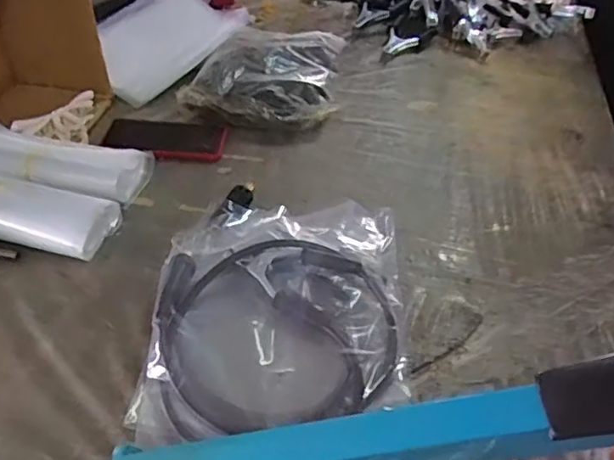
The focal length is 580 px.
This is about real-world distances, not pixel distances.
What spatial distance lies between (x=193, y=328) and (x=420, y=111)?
1.811 ft

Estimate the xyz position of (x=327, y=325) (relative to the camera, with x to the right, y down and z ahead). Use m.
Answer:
(0.020, 0.095, 0.577)

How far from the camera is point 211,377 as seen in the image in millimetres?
540

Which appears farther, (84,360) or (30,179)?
(30,179)

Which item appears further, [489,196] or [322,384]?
[489,196]

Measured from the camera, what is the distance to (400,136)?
0.878 metres

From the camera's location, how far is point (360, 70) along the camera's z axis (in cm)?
104.7

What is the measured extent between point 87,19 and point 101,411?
566 mm

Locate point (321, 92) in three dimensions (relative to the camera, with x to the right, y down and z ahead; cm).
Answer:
(2.3, -21.2, 90.2)

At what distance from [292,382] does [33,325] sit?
0.883 ft

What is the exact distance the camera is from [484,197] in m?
0.769

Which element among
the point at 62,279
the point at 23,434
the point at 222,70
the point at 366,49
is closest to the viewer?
the point at 23,434

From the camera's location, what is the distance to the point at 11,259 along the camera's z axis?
66.0cm

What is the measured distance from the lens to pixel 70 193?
2.274ft

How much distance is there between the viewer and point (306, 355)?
56.0 cm

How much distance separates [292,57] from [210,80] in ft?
0.467

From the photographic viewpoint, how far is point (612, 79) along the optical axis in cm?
119.3

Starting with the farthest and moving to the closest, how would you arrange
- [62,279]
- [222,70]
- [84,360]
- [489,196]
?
[222,70] → [489,196] → [62,279] → [84,360]

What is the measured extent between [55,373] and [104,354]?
44 millimetres

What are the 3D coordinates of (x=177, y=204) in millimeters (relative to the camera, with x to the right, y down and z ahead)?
(-162, -33, 743)

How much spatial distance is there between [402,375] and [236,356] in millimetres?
159

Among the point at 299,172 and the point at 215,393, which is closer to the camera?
the point at 215,393

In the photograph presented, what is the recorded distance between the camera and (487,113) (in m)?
0.936
